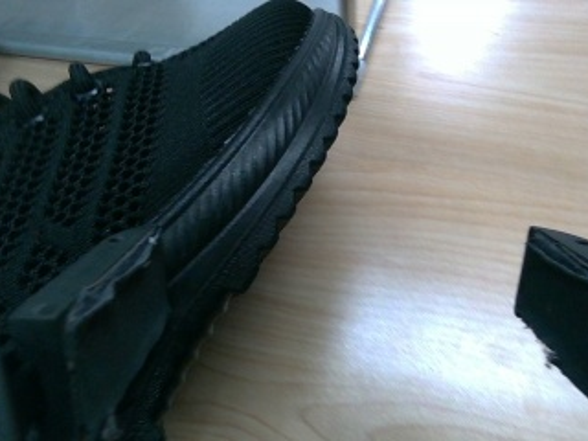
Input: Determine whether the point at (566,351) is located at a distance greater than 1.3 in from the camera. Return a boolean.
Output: true
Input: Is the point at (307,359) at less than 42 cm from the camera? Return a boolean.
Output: true
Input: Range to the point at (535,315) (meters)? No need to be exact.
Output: 0.08 m
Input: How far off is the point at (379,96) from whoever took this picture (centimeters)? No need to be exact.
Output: 26 cm
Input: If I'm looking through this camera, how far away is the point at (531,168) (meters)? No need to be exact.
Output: 0.22 m
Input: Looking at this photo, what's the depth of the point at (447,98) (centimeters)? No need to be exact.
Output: 26 cm
